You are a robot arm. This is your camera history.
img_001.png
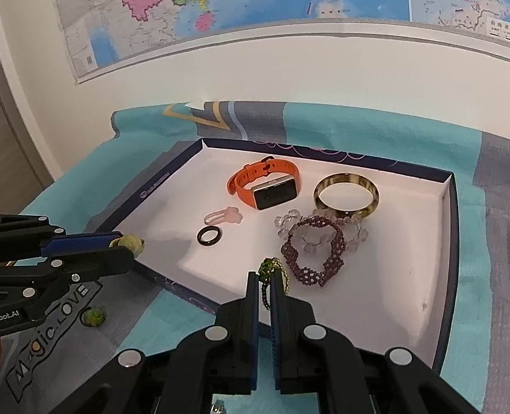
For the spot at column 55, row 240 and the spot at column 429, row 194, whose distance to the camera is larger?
spot at column 429, row 194
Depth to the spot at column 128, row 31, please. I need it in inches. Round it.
16
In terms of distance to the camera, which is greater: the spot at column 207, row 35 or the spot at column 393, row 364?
spot at column 207, row 35
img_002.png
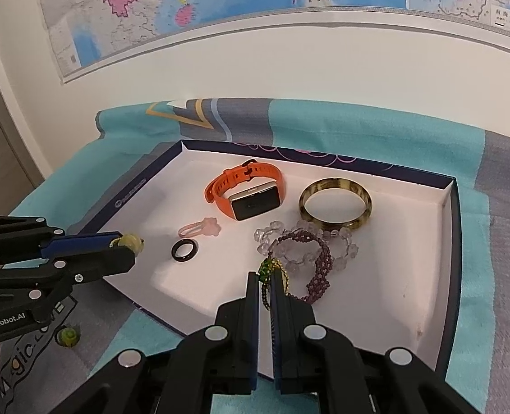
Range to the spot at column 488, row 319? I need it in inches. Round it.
5
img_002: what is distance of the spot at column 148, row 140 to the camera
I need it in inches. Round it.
17
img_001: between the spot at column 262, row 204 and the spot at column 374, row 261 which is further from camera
spot at column 262, row 204
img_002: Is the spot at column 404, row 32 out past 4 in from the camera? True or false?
True
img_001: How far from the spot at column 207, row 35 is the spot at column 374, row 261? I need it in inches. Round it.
15
